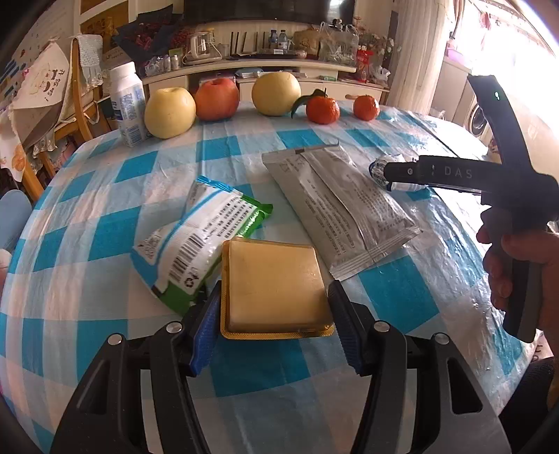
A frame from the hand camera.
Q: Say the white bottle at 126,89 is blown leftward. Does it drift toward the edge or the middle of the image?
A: The edge
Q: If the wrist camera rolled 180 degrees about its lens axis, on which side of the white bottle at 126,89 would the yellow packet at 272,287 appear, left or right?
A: Left
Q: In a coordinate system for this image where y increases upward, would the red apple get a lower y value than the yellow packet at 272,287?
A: No
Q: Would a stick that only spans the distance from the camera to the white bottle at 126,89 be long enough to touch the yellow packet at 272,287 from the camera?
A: Yes
